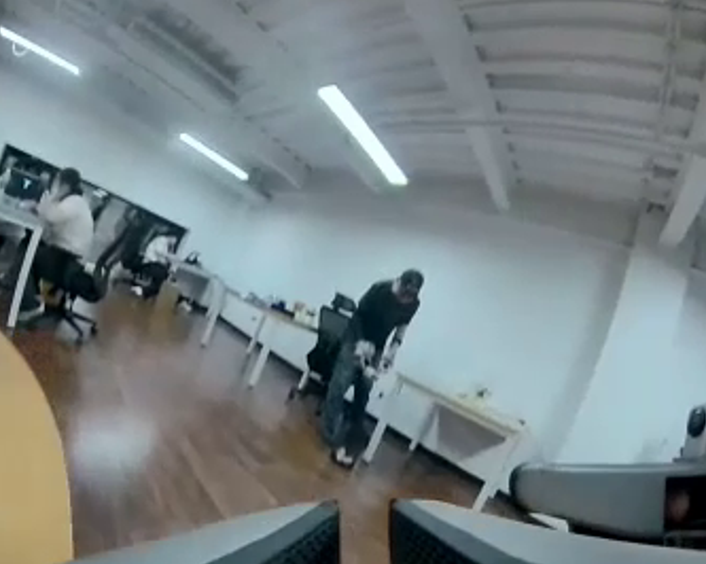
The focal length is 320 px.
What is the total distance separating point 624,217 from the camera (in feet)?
8.207

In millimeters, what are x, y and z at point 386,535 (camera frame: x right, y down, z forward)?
(164, 1260, 1298)

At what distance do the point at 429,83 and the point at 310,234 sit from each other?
278.1 cm

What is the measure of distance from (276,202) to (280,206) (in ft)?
0.616

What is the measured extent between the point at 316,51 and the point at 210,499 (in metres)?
3.275

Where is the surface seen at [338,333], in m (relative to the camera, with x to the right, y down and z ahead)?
(-0.159, 0.542, 3.338)

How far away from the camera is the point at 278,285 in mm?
4813

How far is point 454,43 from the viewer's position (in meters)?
1.787

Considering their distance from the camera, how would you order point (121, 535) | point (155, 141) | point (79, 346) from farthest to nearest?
point (155, 141) > point (79, 346) > point (121, 535)

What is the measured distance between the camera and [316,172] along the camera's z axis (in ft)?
16.834

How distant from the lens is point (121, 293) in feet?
13.467

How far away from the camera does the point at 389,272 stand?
3.792m

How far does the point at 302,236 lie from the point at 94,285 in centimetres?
313.9

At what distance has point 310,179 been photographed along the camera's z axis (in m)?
5.174

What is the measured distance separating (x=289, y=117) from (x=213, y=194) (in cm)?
220.1

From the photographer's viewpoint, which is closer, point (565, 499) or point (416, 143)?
point (565, 499)

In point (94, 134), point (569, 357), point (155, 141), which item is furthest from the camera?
point (155, 141)

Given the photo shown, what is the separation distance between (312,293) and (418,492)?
9.682ft

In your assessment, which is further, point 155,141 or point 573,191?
point 155,141

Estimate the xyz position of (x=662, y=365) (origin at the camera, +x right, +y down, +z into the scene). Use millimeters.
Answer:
(2477, 570, 1890)

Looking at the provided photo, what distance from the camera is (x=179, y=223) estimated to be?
16.494 ft

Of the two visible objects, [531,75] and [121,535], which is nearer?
[121,535]

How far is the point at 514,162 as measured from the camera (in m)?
2.852
